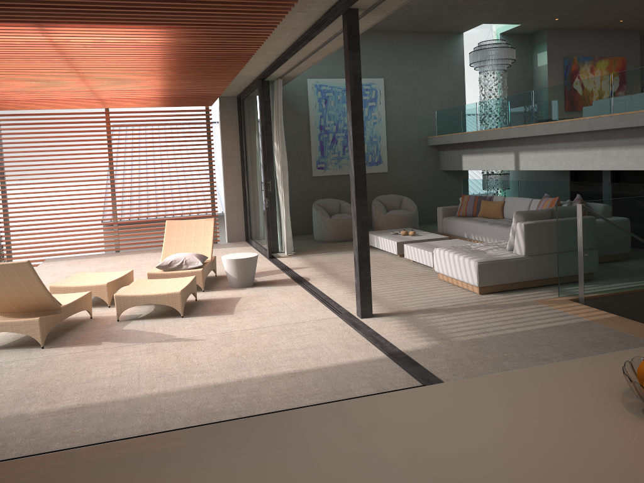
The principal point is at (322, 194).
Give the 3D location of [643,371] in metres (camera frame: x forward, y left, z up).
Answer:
(1.37, -0.79, -0.44)

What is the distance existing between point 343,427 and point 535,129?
27.9 feet

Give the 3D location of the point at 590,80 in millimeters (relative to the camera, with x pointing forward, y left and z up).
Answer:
(8029, -3884, 1647)

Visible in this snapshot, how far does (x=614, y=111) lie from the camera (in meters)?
7.65

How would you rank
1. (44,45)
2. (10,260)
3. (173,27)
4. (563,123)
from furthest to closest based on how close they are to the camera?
1. (10,260)
2. (563,123)
3. (44,45)
4. (173,27)

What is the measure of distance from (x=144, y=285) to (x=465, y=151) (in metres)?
7.56

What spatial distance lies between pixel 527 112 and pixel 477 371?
21.6ft

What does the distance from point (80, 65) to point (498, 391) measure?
6.13 metres

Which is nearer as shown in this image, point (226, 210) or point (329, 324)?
point (329, 324)

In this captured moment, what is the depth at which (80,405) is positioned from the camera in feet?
12.3

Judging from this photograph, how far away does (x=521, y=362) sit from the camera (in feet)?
13.3

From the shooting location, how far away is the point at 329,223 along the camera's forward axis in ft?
34.4

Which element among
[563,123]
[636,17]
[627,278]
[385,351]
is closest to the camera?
[385,351]

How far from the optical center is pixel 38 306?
5258 mm

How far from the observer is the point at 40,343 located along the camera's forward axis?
197 inches

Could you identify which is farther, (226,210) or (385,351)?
(226,210)

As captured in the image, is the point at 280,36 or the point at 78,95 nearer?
the point at 280,36

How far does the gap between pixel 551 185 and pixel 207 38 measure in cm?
703

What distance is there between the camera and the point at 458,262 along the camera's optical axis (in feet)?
20.7

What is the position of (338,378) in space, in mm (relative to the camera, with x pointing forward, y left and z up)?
(3975, -119, -1312)

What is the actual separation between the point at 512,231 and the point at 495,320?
5.15 feet

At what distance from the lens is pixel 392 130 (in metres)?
12.3

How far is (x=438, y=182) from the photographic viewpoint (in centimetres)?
1266
